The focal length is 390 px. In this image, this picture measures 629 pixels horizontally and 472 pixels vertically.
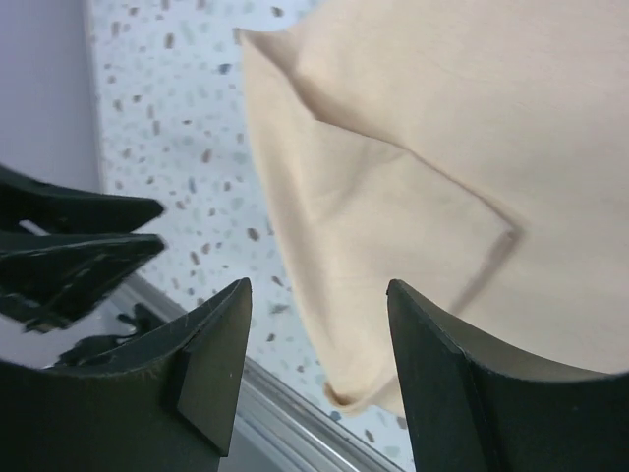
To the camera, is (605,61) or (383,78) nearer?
(605,61)

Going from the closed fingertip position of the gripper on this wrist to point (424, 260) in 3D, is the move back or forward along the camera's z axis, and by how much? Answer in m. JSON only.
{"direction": "forward", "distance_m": 0.074}

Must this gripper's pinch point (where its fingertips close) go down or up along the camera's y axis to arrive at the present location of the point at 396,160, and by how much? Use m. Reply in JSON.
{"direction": "up", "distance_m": 0.064}

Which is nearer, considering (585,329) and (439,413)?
(439,413)

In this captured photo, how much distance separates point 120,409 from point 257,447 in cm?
53.6

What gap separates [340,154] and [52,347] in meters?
0.812

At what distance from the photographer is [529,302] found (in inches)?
7.64

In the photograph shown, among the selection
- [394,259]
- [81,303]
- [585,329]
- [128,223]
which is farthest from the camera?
[128,223]

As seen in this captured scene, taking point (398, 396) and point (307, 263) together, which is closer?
point (398, 396)

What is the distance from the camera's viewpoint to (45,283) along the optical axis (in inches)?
9.42

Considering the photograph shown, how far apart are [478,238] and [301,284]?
13.5cm

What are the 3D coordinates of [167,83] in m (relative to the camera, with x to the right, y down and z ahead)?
(-0.193, -0.198, 0.478)

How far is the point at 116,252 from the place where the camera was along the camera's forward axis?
247mm

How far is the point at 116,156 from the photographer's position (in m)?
0.614

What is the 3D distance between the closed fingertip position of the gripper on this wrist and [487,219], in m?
0.103

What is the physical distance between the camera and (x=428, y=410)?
9.3 cm

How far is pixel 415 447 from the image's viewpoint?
107 mm

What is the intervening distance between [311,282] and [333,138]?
107 mm

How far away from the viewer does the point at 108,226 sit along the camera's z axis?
0.284 meters

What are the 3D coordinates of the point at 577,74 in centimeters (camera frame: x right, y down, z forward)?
(10.9, -7.1, 16.3)

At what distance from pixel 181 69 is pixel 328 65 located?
0.304m

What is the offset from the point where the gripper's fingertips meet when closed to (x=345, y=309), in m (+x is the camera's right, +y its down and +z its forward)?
(0.017, 0.028, 0.114)

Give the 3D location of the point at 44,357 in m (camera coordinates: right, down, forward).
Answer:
(-0.554, 0.230, 0.761)

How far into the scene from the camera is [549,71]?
0.168 meters

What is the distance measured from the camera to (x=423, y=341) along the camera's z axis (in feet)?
0.324

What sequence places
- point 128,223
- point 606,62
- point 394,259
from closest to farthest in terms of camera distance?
point 606,62, point 394,259, point 128,223

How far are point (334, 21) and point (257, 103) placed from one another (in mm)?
67
